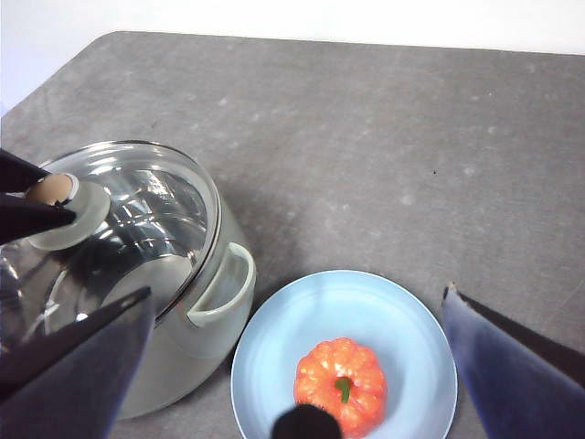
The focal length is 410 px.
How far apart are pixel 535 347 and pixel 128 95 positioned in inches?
31.30

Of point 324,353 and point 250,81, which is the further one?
point 250,81

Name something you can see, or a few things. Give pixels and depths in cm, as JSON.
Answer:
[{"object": "plate", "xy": [392, 330], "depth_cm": 40.1}, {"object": "pumpkin", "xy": [340, 374], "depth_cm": 33.2}, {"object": "lid", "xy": [145, 215], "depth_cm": 45.9}, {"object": "steamer", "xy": [197, 339], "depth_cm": 33.8}]

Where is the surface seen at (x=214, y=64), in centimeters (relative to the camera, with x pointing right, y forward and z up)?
(-15.9, 77.1, 28.7)

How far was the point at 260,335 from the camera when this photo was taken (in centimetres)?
41.2

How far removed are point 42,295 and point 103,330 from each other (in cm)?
36.5

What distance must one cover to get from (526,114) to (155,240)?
19.81 inches

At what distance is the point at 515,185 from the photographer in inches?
19.14

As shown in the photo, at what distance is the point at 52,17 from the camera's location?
3.211 ft

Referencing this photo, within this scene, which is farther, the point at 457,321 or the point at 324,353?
the point at 324,353

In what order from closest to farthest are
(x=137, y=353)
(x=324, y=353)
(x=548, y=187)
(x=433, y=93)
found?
(x=137, y=353) < (x=324, y=353) < (x=548, y=187) < (x=433, y=93)

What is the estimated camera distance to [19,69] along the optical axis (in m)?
1.181

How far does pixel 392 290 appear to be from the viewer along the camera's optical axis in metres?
0.409

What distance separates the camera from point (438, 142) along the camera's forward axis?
21.71 inches

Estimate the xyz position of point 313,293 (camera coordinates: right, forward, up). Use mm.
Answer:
(14, 431, -79)

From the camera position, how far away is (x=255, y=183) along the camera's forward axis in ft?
1.841

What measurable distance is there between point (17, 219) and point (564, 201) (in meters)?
0.518

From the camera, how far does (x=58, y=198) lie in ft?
1.047
